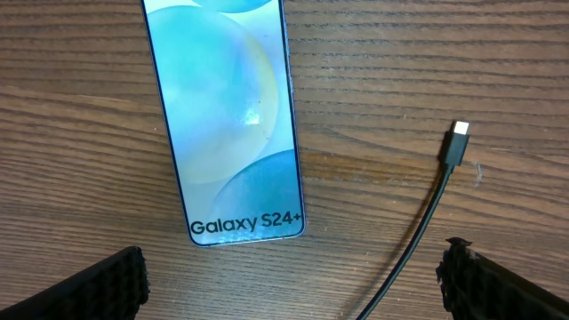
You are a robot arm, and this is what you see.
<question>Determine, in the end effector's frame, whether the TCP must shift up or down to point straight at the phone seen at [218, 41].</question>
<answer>Up.</answer>
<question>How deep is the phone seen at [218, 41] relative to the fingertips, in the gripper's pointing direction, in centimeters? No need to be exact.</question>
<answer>Approx. 10 cm.</answer>
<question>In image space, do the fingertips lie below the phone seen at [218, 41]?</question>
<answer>Yes.</answer>
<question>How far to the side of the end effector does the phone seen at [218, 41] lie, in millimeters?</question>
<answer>Left 36 mm.</answer>
